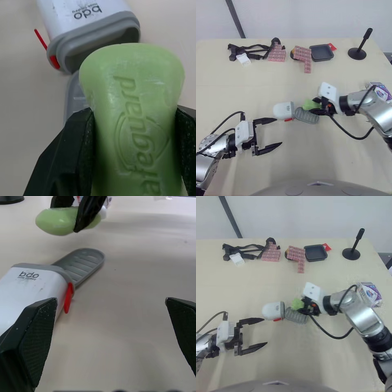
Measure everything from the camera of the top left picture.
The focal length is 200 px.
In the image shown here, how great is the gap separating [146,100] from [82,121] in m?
0.027

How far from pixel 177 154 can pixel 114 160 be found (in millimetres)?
26

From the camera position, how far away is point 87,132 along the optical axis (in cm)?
7.4

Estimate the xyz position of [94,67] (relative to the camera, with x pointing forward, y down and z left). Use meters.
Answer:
(0.089, -0.013, 0.001)

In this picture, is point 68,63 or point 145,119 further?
point 68,63

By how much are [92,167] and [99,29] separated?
0.101m

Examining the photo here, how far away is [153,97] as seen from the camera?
8.0 centimetres

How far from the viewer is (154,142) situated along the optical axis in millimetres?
75

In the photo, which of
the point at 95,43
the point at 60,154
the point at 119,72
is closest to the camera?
the point at 60,154

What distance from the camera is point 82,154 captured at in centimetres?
6.4

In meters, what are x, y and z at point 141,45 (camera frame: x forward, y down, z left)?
(0.096, -0.025, -0.021)

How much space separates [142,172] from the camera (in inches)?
2.87

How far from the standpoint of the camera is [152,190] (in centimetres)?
7.2

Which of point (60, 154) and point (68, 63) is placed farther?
point (68, 63)

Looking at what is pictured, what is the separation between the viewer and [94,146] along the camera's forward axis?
0.082 meters

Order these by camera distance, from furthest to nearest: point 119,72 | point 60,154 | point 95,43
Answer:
point 95,43 → point 119,72 → point 60,154

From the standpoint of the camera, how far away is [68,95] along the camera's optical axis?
0.164 metres

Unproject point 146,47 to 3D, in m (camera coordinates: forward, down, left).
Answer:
(0.094, -0.024, -0.023)

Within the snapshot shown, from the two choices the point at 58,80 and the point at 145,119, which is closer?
the point at 145,119

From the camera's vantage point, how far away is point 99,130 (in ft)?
0.268
